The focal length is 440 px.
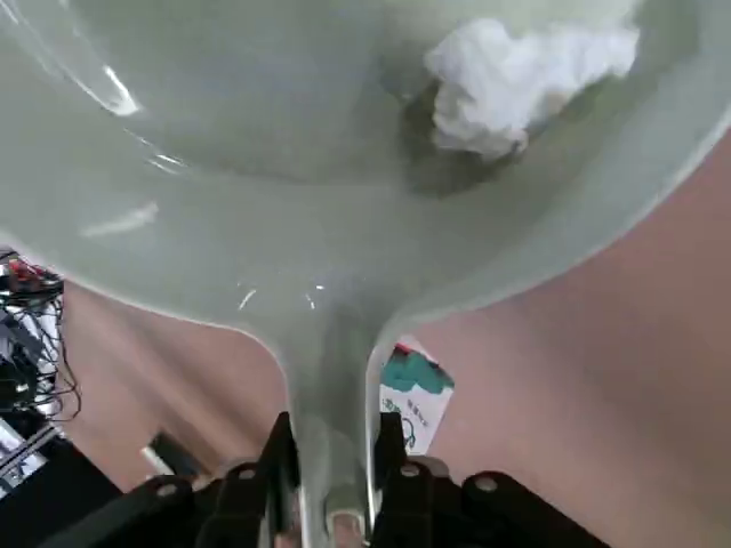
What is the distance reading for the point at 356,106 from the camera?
0.167m

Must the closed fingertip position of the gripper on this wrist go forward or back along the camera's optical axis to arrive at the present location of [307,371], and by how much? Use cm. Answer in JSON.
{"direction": "back", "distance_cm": 1.9}

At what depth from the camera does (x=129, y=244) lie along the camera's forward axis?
5.55 inches

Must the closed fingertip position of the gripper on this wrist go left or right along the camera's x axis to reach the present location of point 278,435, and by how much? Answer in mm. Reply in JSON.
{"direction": "left", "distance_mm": 18}

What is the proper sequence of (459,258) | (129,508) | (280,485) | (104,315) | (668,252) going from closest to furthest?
(129,508)
(280,485)
(459,258)
(668,252)
(104,315)

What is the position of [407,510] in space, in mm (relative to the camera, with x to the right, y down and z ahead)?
(8, 47, 89)

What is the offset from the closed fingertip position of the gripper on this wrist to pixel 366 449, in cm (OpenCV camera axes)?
(0.8, -0.4, -2.6)

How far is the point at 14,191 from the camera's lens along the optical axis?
0.413 ft

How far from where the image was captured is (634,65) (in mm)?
135

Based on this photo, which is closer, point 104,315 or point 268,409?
point 268,409

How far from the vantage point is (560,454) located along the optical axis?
1.696 feet

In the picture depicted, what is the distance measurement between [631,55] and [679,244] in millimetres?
274

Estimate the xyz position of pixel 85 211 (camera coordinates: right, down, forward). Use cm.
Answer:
(-8.9, -2.0, 13.9)

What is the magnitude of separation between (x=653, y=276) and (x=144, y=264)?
388mm

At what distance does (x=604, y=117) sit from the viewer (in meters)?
0.141

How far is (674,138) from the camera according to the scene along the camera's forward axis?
0.119 metres

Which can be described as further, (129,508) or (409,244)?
(409,244)

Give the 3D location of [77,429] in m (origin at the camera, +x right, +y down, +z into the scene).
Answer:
(-0.835, 0.444, 1.263)

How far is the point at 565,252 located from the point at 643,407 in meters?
0.402

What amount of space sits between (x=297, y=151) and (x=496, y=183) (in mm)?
76

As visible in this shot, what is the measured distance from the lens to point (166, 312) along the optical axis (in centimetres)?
12.8

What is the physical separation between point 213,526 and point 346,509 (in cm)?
5.1

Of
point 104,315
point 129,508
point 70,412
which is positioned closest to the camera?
point 129,508

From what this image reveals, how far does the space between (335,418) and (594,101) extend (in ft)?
0.435

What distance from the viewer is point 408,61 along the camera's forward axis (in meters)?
0.159

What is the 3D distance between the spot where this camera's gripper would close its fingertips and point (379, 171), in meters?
0.098

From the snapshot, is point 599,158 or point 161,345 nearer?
point 599,158
